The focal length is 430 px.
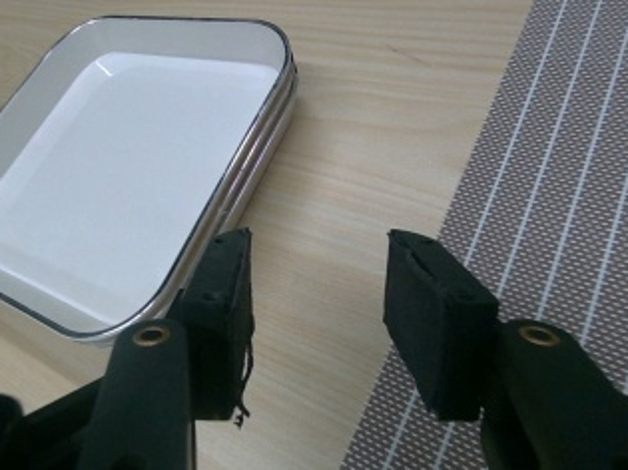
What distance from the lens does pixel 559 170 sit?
0.533ft

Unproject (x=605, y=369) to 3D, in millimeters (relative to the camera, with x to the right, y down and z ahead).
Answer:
(84, 39, 132)

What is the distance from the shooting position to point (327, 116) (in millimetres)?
199

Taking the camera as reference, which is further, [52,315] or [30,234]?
[30,234]

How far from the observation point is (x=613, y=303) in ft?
0.46

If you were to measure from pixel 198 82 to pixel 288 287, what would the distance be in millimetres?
127

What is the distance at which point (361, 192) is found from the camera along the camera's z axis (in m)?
0.18

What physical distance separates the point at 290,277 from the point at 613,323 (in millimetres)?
104

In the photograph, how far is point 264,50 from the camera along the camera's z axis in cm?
19.9

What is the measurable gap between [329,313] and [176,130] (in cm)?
12.3

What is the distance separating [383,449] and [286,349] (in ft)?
0.15

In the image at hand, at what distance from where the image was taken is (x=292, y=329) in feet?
0.52

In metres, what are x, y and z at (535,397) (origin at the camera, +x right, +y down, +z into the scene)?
(0.027, 0.020, 0.055)

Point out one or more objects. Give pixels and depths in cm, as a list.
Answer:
- tray (118,166): 21.2 cm

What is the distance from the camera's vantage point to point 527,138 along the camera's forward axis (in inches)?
6.74

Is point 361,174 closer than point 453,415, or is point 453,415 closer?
point 453,415

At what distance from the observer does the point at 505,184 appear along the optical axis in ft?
0.54
